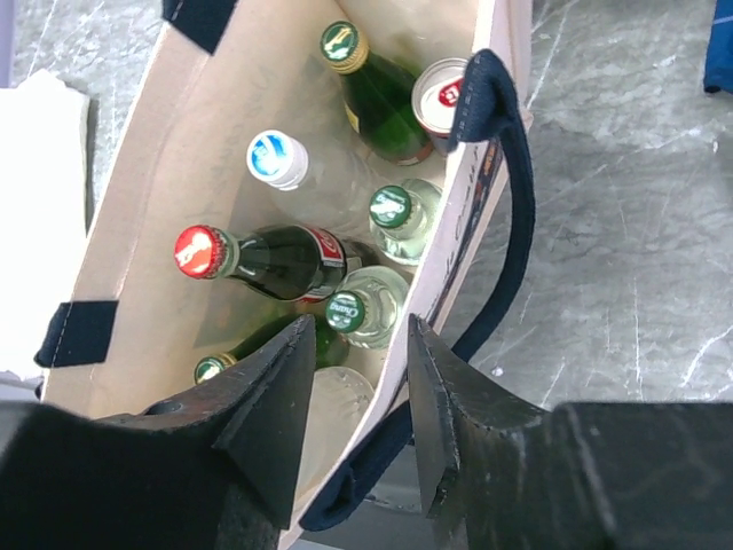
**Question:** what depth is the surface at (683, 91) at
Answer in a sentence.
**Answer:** I'd estimate 37.9 cm.

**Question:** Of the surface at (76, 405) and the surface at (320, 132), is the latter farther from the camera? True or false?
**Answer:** true

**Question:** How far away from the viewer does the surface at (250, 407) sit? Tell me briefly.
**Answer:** Estimated at 7.8 cm.

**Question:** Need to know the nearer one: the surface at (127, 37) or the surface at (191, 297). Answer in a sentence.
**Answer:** The surface at (191, 297) is the nearer one.

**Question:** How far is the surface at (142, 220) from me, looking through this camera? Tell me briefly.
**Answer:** Maybe 25.7 cm.

